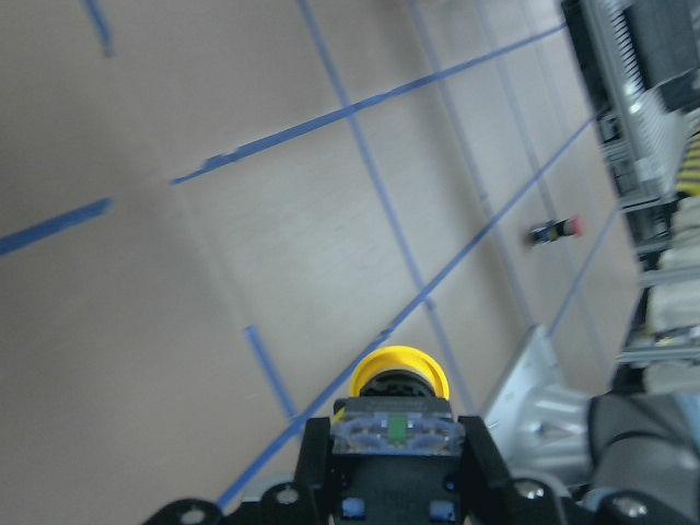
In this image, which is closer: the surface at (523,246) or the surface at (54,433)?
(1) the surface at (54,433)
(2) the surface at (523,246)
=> 1
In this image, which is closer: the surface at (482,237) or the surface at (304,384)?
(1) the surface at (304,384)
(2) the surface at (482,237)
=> 1
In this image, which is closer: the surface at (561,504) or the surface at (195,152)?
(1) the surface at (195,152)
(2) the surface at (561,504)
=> 2
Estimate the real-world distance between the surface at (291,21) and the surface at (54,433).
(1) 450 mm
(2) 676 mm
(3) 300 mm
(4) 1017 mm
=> 1
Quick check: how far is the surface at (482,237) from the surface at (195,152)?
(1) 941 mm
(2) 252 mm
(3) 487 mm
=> 3
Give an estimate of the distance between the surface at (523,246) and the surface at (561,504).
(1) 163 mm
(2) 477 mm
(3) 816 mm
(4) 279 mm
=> 3
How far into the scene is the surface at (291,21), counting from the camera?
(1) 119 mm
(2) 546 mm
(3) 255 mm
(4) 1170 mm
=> 2
